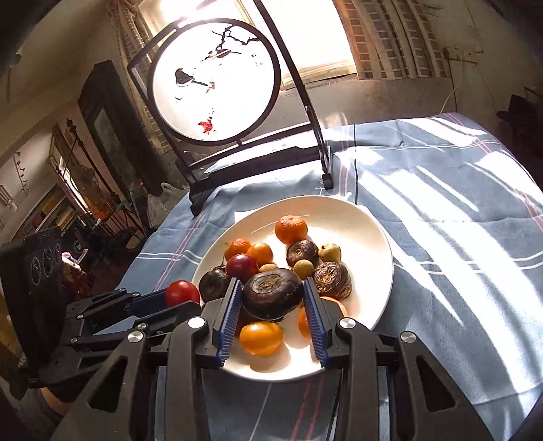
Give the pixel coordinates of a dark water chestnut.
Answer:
(273, 293)

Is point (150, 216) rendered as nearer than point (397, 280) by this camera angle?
No

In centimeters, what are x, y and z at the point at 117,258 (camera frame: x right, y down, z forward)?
(-221.5, 39.2, 236.3)

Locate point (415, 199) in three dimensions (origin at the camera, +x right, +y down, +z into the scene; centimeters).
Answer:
(21.8, -4.8, 26.3)

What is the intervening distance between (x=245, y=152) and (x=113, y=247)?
3025 mm

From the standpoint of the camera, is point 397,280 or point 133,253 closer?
point 397,280

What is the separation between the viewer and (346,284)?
197 millimetres

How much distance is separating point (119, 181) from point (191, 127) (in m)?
1.690

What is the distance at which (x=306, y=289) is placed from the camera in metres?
0.116

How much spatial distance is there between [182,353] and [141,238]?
2.542 meters

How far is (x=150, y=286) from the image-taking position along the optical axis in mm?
369

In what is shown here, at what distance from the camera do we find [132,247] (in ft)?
7.126

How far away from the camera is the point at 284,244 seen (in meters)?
0.299

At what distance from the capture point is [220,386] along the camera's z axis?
0.603 ft

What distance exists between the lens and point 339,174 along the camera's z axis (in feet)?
1.301

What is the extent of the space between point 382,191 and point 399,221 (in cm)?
7.5

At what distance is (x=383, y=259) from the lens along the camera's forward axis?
7.56 inches

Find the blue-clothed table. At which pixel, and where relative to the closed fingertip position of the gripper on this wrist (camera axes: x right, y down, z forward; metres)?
[441,237], offset (0.214, -0.029, 0.073)

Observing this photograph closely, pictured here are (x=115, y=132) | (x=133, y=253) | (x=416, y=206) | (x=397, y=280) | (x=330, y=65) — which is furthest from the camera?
(x=133, y=253)
